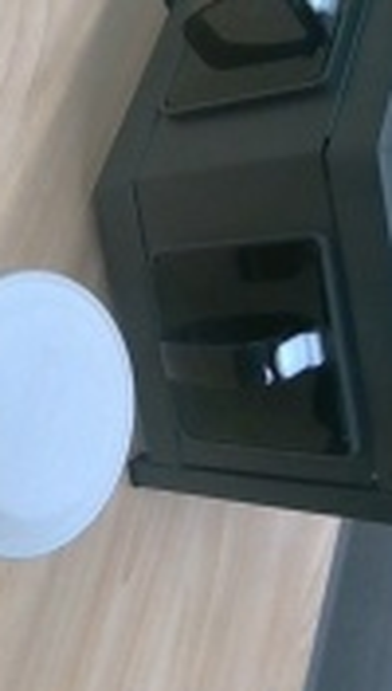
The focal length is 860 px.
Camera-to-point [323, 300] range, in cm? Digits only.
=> 29.3
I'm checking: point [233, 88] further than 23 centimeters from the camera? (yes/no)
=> Yes.
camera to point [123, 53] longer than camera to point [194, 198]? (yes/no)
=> Yes.
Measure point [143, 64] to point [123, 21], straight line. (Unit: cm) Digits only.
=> 2.1
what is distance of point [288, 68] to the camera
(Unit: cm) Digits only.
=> 30.9
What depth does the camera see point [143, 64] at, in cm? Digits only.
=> 38.2
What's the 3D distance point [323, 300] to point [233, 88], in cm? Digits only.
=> 9.2
